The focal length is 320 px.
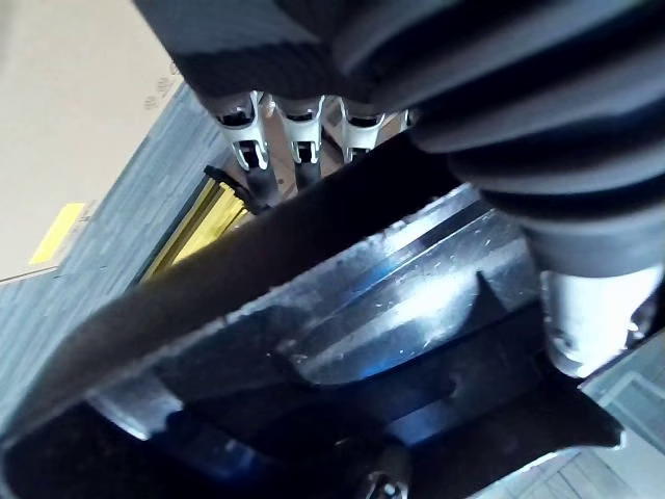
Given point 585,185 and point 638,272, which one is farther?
point 638,272

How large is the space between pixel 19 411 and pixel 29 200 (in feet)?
1.14

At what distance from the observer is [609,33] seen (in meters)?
0.04

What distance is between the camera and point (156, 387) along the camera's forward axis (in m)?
0.15

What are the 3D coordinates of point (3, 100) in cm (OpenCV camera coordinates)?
(-27.7, -13.8, 26.4)

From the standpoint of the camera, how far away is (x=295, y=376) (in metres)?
0.19

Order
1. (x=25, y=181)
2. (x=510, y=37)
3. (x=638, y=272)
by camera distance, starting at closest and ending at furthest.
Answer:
(x=510, y=37), (x=638, y=272), (x=25, y=181)

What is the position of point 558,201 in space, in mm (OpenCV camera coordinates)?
(37, -11, 55)

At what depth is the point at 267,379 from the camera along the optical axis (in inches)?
7.26

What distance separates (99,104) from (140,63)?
68 mm

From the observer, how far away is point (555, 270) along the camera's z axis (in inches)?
3.55

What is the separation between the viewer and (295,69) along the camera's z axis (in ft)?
0.21

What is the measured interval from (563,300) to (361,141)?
4.26 inches

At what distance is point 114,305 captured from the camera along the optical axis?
13.3 centimetres

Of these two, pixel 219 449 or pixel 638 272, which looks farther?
pixel 219 449

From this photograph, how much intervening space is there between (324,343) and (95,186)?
1.468ft

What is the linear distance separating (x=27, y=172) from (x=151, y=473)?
0.34 m

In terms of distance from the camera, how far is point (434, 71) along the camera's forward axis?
55mm

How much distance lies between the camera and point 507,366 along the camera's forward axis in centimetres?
23.8

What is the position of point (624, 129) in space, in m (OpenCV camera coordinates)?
(0.034, -0.017, 0.039)

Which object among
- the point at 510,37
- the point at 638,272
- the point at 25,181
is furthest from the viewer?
the point at 25,181

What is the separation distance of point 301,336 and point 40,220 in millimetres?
417
